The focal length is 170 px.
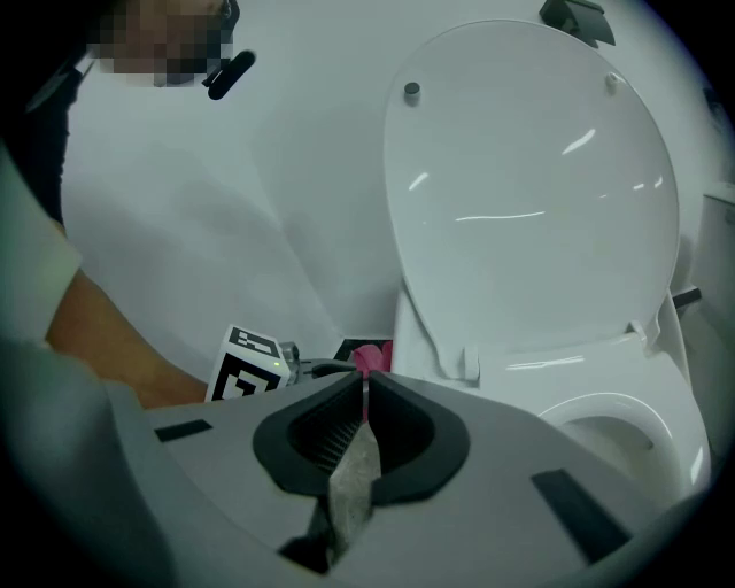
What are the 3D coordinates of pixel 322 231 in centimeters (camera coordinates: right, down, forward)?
(-16.4, -20.3, 57.6)

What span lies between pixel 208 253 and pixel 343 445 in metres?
0.58

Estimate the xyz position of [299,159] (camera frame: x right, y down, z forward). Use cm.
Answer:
(-22.2, -41.5, 45.2)

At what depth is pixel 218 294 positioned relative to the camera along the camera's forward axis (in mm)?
423

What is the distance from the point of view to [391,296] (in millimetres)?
630

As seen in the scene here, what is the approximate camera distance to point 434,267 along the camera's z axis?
0.17 meters

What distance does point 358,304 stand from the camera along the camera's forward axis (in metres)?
0.70

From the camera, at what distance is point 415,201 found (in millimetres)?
156

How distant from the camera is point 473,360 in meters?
0.17

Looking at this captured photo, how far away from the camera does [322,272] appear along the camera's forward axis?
2.202 ft

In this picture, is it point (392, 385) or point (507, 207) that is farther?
point (507, 207)

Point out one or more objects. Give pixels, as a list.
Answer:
- raised lid (530, 183)
- thin grey strip (350, 484)

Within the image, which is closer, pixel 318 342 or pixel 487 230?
pixel 487 230

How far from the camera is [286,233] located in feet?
2.05

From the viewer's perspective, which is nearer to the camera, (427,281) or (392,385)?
(392,385)

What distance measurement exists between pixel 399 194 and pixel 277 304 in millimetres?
587

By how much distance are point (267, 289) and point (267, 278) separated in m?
0.04

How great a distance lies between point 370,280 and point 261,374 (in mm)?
513
